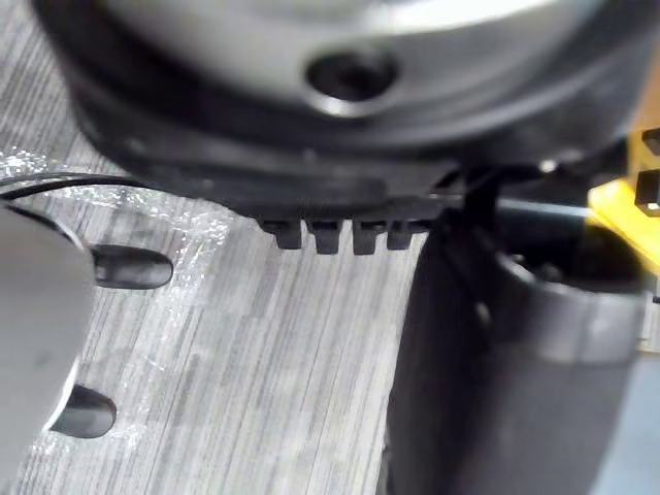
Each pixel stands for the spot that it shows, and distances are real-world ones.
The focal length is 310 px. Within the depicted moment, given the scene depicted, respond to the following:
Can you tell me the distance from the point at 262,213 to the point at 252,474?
823mm

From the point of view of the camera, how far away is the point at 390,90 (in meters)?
0.042

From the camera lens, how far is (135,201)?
1.682 feet

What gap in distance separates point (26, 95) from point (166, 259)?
1.009 ft

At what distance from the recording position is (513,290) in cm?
4.7

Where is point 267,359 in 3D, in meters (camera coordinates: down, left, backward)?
(0.213, 0.168, -0.677)

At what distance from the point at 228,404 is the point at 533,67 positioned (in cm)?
74.3

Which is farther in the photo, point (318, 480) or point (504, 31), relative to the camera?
point (318, 480)

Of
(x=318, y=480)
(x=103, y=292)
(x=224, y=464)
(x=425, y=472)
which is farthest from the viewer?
(x=318, y=480)

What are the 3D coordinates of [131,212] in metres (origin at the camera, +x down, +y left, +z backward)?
(-0.087, 0.357, -0.514)

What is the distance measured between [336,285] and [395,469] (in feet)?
2.183

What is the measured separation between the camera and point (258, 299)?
64.5 cm

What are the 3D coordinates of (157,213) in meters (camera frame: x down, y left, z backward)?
(-0.088, 0.324, -0.531)

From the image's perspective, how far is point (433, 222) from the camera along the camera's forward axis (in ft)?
0.213

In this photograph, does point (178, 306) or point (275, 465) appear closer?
point (178, 306)

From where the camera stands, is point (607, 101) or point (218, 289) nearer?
point (607, 101)

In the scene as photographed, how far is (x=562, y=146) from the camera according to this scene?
4.9 centimetres

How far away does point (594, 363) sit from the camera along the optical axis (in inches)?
1.80

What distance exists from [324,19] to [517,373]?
2.22 inches

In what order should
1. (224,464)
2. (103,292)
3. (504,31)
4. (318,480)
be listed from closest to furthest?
(504,31) → (103,292) → (224,464) → (318,480)

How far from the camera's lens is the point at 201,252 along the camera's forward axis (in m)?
0.578

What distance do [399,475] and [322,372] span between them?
723 mm

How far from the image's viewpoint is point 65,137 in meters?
0.463
